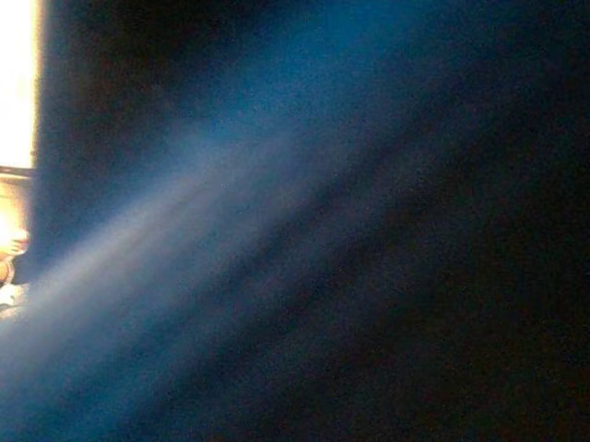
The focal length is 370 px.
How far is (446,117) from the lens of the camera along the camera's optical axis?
0.085m

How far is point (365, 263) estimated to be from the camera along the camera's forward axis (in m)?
0.089

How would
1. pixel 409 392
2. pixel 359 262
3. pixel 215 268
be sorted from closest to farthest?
pixel 409 392 → pixel 215 268 → pixel 359 262

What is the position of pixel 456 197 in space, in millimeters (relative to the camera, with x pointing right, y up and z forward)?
(35, 4, 81)

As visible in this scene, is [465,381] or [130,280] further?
[130,280]

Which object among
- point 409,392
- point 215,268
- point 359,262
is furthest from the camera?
point 359,262

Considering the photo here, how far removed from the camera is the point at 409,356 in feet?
0.132

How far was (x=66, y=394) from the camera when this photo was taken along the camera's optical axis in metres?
0.059

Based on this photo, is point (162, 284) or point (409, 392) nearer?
point (409, 392)

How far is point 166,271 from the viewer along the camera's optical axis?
0.063 meters

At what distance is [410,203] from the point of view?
3.75 inches

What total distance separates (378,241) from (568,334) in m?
0.042

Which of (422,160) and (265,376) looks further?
(422,160)

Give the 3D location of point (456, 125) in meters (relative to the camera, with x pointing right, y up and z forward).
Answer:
(0.036, 0.020, 0.083)

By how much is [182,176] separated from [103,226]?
0.021 m

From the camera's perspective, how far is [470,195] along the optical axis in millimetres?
80

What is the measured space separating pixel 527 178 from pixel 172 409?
0.250 ft

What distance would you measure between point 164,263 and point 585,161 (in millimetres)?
81

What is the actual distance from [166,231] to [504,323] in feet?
0.222

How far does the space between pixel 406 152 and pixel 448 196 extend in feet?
0.096

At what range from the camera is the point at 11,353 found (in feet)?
0.160

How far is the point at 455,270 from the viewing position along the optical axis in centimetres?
7.9

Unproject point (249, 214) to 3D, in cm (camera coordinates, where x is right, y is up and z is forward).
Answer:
(-0.7, 0.0, 5.9)
